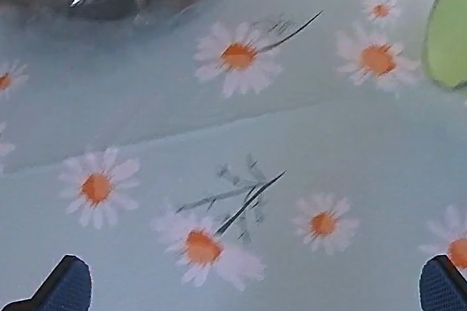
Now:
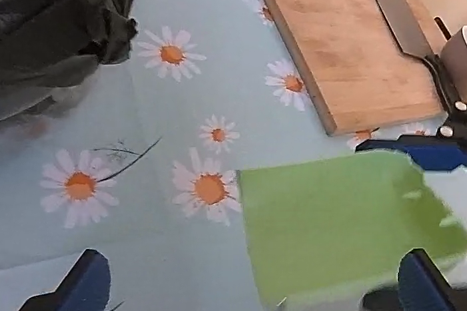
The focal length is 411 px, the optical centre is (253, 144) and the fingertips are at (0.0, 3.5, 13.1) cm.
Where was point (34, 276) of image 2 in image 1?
[187, 146]
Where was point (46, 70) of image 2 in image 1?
out of view
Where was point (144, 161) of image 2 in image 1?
[306, 32]
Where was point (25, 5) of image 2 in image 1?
out of view
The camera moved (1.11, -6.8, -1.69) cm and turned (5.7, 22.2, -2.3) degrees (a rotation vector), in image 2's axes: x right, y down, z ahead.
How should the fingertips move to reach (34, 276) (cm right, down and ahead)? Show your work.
In image 1: (187, 146)
Lens distortion: too large to triangulate
Estimated depth ≈ 23.9 cm
Right of the camera ≈ -14.8 cm
Down from the camera ≈ 9.0 cm
From the fingertips = (right, down, depth) − fingertips = (-14.8, 9.0, 23.9) − (0.0, 3.5, 13.1) = (-14.8, 5.5, 10.8) cm
Between the fingers? no
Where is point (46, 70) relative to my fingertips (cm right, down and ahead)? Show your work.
In image 1: out of view, so can't triangulate
Estimated depth ≈ 17.0 cm
Right of the camera ≈ -9.5 cm
Down from the camera ≈ -3.4 cm
From the fingertips = (right, down, depth) − fingertips = (-9.5, -3.4, 17.0) − (0.0, 3.5, 13.1) = (-9.5, -6.9, 3.9) cm
Between the fingers? no
